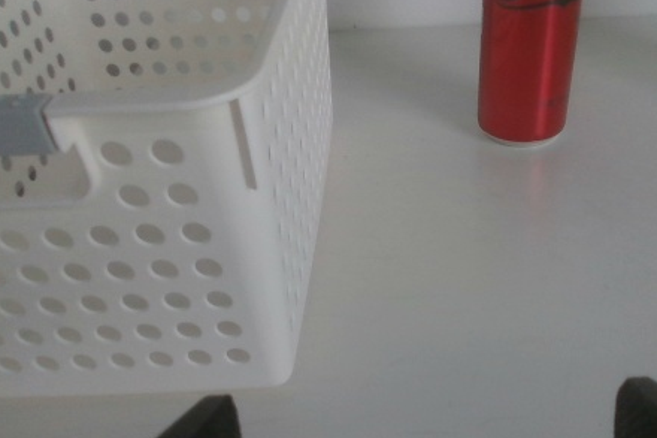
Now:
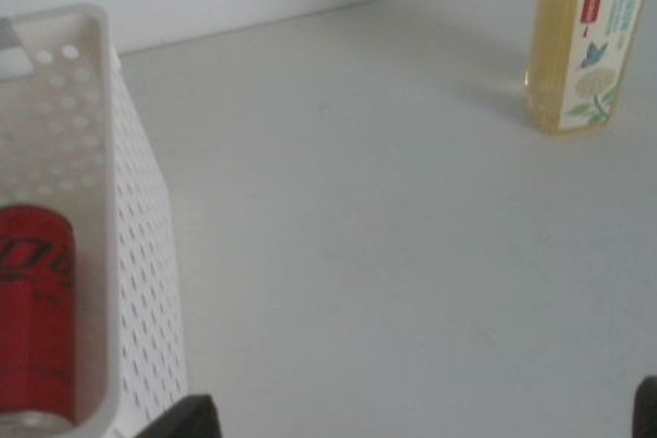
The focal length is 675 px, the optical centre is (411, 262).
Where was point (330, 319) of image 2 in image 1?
[488, 248]
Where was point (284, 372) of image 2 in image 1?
[423, 287]
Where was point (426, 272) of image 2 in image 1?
[613, 224]
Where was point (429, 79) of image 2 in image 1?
[631, 74]
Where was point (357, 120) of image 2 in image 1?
hidden
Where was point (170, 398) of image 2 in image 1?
[296, 233]
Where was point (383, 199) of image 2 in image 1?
[567, 156]
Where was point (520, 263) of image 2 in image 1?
out of view
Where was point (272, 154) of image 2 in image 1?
[448, 109]
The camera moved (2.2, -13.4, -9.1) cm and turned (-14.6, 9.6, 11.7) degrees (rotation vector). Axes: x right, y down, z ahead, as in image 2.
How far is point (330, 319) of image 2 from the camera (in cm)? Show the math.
In image 1: (488, 248)
Lens distortion: small
Without the rotation = (488, 248) rotated by (14.6, -9.6, -11.7) degrees = (353, 68)
Parallax in y = 68 - 319 = -251 px
Pixels from centre = 68 - 262 = -194 px
Depth = (focal length * move down - pixels from centre * move ahead) / parallax = (675 * (-13.4) - (-194) * (-9.1)) / (-251) = (-9045 - 1765.4) / (-251) = -10810.4 / (-251) = 43.1 cm
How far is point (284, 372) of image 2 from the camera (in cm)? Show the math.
In image 1: (423, 287)
Lens distortion: small
Without the rotation = (423, 287) rotated by (14.6, -9.6, -11.7) degrees = (295, 122)
Parallax in y = 122 - 372 = -250 px
Pixels from centre = 122 - 262 = -140 px
Depth = (focal length * move down - pixels from centre * move ahead) / parallax = (675 * (-13.4) - (-140) * (-9.1)) / (-250) = (-9045 - 1274) / (-250) = -10319 / (-250) = 41.3 cm
